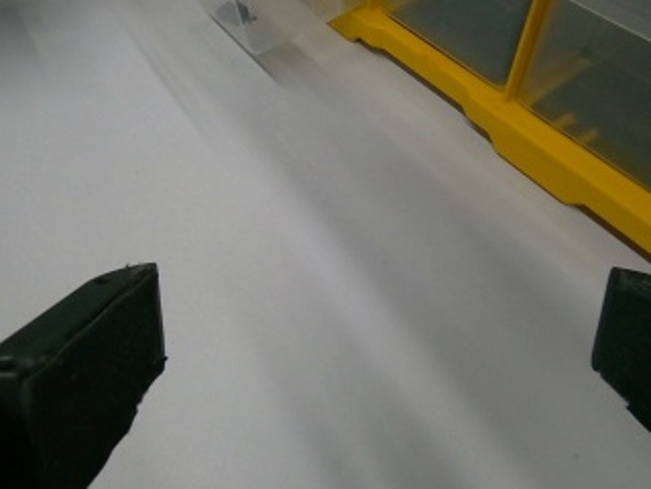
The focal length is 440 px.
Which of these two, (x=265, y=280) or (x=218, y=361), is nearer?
(x=218, y=361)

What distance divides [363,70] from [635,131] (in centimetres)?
17.2

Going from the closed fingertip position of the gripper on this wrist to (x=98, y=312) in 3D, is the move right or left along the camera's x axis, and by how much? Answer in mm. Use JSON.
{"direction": "left", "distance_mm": 47}

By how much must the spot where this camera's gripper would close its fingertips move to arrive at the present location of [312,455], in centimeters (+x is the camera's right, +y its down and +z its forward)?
(-1.6, 7.7, 6.3)

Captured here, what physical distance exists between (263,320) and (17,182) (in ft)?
0.612

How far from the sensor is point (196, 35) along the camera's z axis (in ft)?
1.121

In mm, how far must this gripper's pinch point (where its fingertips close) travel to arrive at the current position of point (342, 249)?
114

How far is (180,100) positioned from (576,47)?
0.236 m

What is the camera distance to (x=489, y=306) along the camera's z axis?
0.665ft

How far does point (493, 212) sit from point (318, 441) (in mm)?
143

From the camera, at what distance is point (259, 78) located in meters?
0.307

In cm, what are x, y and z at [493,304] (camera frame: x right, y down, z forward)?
(7.8, 2.8, 20.3)

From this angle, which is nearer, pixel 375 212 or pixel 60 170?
pixel 375 212

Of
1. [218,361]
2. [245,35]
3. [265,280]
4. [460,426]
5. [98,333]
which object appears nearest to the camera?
[98,333]

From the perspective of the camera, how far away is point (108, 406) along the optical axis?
2.82 inches

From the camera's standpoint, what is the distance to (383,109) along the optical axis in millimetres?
280

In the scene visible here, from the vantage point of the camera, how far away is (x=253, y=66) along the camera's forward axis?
31.5cm

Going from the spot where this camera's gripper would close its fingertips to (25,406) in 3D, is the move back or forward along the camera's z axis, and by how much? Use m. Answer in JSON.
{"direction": "back", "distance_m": 0.057}

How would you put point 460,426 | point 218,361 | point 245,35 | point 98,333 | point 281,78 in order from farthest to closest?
point 281,78 → point 245,35 → point 218,361 → point 460,426 → point 98,333

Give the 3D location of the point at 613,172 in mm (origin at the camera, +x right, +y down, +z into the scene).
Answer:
(138, -35, 209)

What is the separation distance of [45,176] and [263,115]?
5.45 inches

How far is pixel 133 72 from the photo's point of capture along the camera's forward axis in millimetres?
322

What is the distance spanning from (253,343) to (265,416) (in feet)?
0.109

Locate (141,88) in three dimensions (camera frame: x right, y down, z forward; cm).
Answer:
(-12.9, -10.9, 31.0)

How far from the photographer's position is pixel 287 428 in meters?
0.182

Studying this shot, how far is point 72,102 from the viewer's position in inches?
12.12

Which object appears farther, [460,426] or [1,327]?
[1,327]
